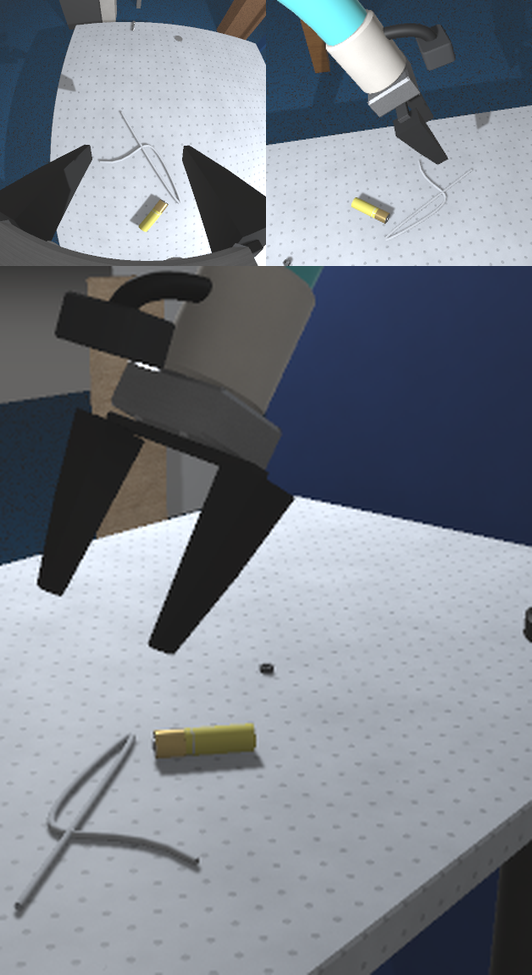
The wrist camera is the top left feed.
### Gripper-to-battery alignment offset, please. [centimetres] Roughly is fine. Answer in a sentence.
Slide 2 cm to the right and 15 cm down.

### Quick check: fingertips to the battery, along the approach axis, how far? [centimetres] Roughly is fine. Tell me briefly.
5 cm along the approach axis.

